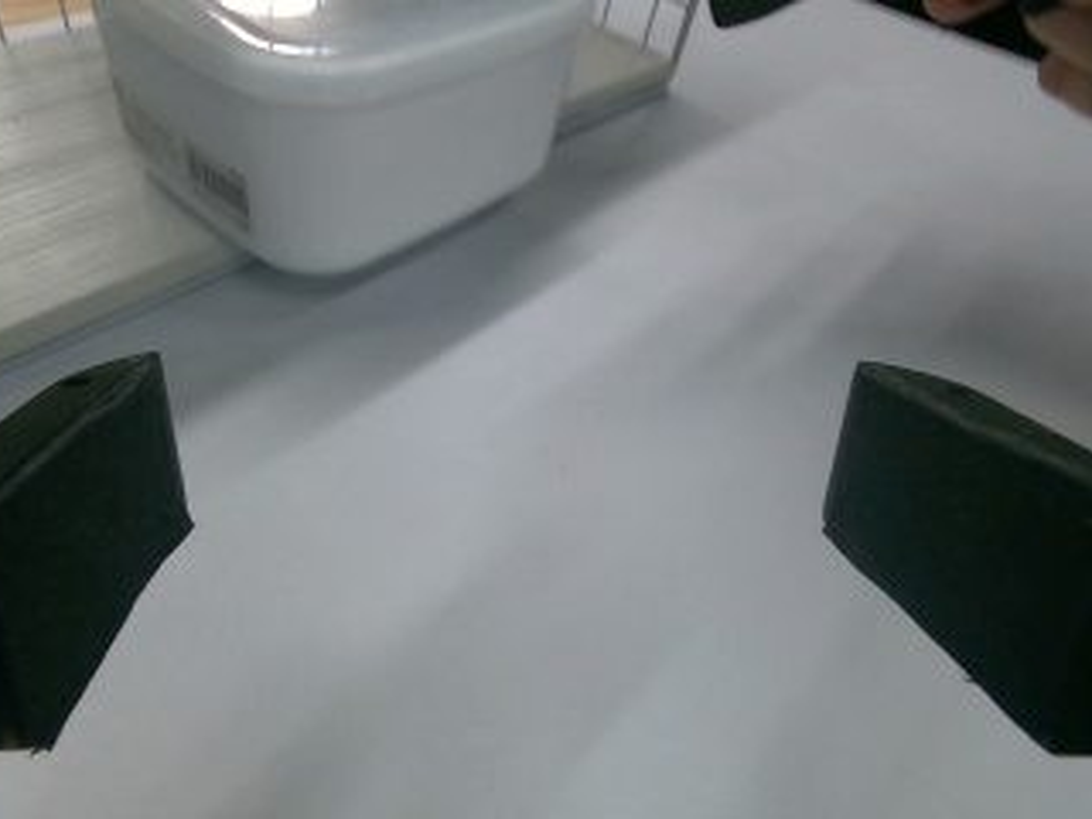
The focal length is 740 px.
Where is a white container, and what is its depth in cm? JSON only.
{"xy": [336, 121], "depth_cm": 17.3}
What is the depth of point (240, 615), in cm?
15.9
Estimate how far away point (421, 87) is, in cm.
17.9
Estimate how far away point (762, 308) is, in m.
0.252
